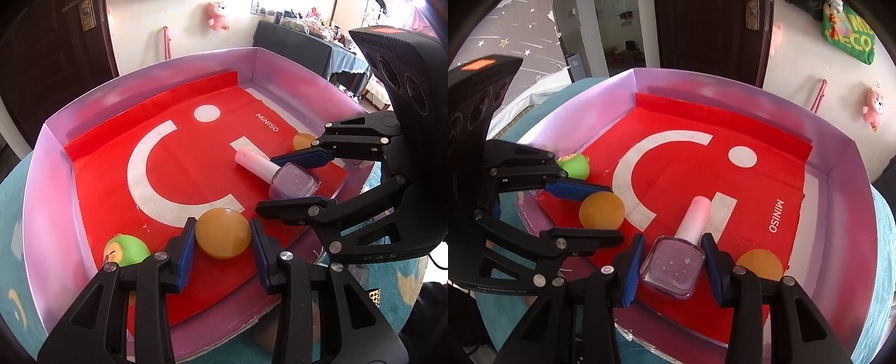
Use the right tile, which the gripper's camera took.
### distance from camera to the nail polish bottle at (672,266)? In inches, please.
3.8

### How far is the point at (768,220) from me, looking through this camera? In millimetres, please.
131

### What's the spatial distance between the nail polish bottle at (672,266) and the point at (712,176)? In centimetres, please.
9.8

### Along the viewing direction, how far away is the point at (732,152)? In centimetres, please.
17.8

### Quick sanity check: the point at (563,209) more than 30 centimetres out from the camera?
Nope.

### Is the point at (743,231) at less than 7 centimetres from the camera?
Nope.

